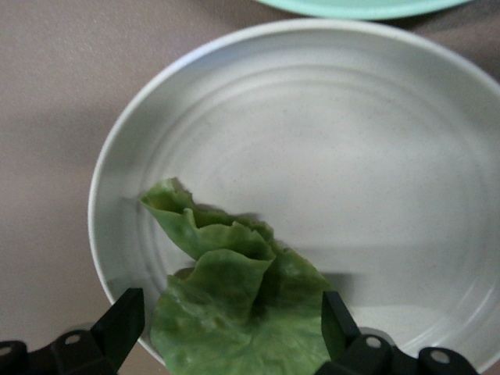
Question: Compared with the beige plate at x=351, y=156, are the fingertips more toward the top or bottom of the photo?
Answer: bottom

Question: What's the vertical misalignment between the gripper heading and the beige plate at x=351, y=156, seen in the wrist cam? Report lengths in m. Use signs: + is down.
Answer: -0.08

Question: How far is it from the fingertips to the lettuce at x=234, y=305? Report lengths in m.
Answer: 0.02

